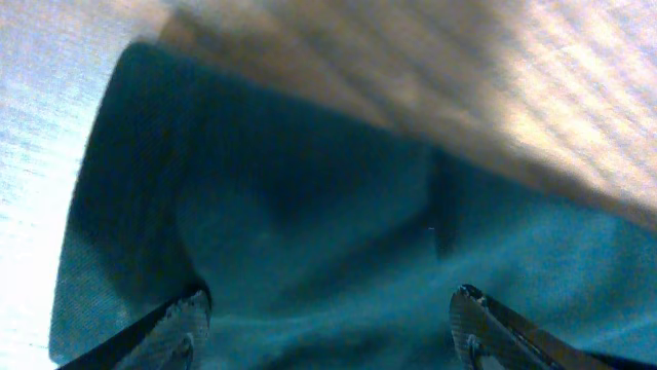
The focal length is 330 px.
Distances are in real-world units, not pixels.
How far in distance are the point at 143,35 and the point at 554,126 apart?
0.516 feet

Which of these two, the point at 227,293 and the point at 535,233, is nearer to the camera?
the point at 227,293

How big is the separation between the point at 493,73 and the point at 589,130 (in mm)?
59

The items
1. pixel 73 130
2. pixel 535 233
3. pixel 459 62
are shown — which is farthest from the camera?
pixel 535 233

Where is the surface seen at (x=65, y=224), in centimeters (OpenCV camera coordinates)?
(-8.7, 1.3, 10.8)

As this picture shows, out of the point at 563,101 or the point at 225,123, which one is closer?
the point at 225,123

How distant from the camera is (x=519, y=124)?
0.446 feet

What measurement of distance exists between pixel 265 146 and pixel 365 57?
0.045 m

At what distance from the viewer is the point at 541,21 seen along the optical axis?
4.87 inches

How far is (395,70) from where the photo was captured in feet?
0.383

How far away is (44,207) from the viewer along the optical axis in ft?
0.343

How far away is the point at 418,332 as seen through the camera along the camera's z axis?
14.9 centimetres

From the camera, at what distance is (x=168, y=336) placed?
7.5cm

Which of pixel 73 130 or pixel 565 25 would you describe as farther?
pixel 565 25

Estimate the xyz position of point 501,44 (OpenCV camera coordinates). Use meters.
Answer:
(0.063, -0.052, 0.123)

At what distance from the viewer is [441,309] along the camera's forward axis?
0.147 m

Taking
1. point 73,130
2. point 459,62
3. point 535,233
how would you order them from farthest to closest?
point 535,233 → point 459,62 → point 73,130

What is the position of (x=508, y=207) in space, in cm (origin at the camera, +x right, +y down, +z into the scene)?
(7.3, 0.9, 13.6)

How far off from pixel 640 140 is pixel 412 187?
120 mm

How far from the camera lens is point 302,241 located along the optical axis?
0.118 metres

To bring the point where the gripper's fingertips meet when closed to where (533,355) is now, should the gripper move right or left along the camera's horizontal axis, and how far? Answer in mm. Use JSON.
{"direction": "right", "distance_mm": 38}

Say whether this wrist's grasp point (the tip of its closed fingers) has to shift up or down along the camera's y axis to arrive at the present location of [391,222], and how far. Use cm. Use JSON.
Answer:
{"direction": "up", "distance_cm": 2.0}

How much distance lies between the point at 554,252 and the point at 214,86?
0.156 m

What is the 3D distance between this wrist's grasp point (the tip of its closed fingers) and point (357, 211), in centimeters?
3.7

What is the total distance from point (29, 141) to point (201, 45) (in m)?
0.058

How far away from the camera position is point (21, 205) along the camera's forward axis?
0.337 feet

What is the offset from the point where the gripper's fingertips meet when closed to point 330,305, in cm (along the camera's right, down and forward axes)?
(0.0, 1.2, 3.2)
